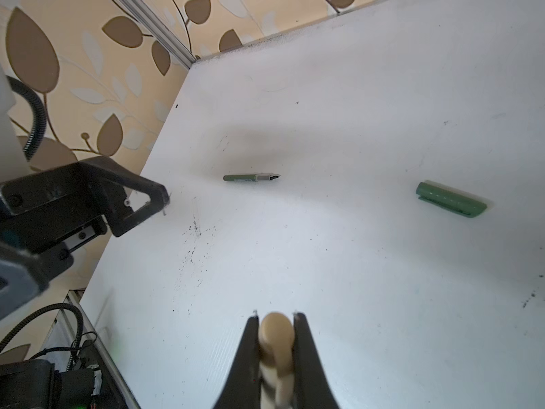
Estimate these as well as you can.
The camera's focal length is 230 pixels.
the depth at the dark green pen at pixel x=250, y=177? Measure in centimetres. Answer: 38.9 centimetres
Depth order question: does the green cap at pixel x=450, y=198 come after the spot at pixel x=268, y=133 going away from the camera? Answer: no
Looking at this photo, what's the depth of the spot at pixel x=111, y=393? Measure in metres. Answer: 0.404 metres
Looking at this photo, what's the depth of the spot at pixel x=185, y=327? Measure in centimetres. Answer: 37.0 centimetres
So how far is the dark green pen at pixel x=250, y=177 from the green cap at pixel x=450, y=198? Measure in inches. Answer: 10.7 inches
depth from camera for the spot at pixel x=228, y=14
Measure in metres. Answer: 0.544 metres
